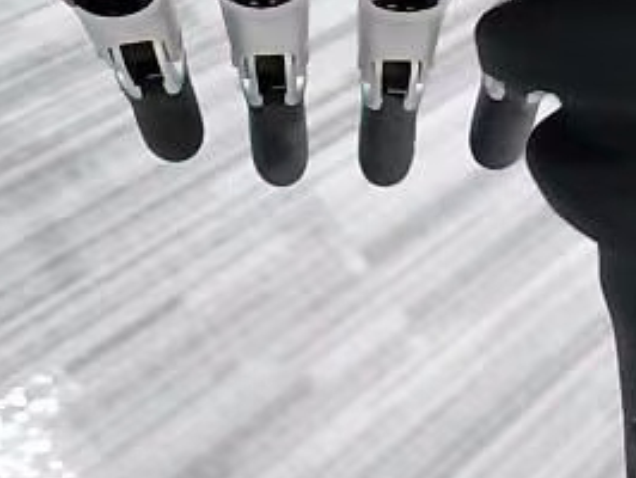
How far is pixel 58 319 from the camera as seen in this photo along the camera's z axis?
21.67 inches

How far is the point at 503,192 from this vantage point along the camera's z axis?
0.71 m

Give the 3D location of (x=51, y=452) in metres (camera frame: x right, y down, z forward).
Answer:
(-0.194, 0.156, 0.517)

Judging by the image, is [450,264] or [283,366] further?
[450,264]

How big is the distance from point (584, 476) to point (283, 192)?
379 millimetres

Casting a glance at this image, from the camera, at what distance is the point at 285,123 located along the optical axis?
19.6 centimetres

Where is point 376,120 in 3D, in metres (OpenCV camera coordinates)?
(0.016, -0.030, 0.198)

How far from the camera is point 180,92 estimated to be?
0.569ft

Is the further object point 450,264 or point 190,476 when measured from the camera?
point 450,264

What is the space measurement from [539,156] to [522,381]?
61.1cm

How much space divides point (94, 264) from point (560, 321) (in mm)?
425

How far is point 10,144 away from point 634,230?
591 millimetres

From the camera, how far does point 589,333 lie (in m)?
0.69

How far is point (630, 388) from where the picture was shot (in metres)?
0.08

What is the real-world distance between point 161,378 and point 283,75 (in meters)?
0.42

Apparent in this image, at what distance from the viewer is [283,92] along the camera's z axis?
7.31 inches

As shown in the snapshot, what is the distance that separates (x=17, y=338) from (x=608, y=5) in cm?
54.6

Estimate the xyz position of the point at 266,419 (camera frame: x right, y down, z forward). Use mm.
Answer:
(-41, 145, 568)

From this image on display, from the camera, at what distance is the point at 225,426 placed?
0.56 meters

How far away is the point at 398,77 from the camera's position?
0.593 ft
